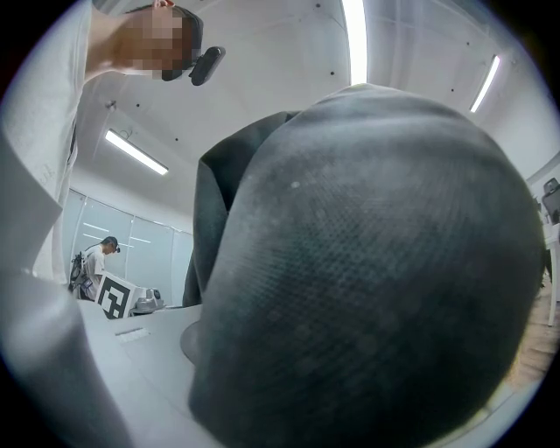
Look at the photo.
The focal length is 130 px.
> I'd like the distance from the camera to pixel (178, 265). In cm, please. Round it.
Roughly 260 centimetres
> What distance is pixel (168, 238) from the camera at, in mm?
Roughly 2534 millimetres
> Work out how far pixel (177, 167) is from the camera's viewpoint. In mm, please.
Roughly 2489 millimetres
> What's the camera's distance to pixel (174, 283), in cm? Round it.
Roughly 235 centimetres
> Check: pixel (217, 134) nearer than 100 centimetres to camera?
No
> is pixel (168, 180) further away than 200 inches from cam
No
